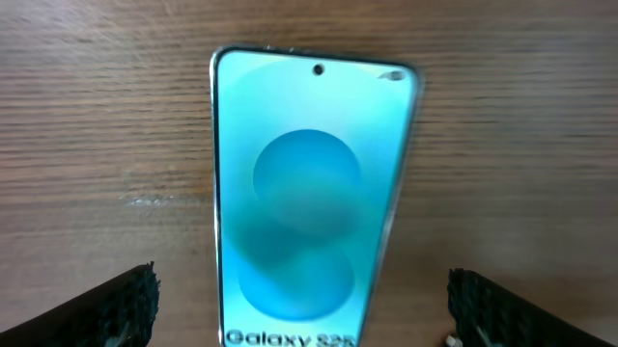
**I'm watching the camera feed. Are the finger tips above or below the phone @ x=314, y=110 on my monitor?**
below

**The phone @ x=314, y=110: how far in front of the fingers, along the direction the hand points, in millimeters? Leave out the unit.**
39

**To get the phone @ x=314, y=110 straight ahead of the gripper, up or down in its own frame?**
up

